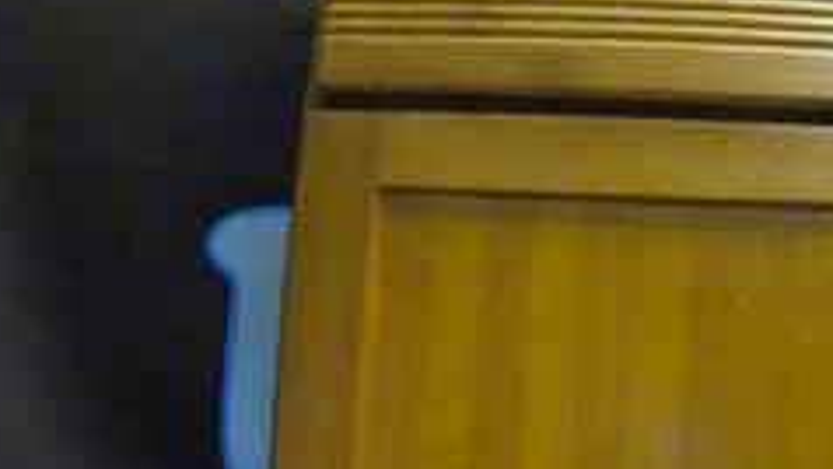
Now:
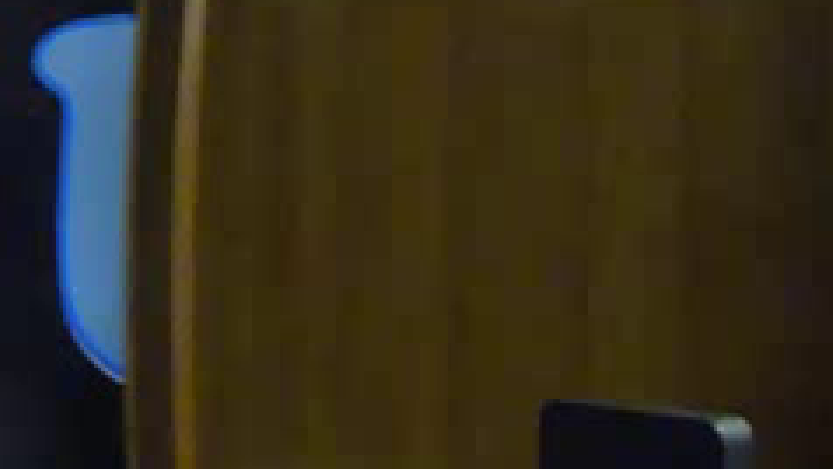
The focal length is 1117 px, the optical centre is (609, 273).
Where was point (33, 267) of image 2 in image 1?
[200, 425]
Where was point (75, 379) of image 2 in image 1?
out of view
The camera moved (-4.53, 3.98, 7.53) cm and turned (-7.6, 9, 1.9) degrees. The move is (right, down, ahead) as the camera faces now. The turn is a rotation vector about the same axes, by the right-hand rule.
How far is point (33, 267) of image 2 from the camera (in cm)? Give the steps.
Match in image 1: (200, 425)
Lens distortion: too large to triangulate
Depth ≈ 68.1 cm
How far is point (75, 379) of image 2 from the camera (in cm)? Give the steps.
Match in image 1: out of view, so can't triangulate
Depth ≈ 68.8 cm
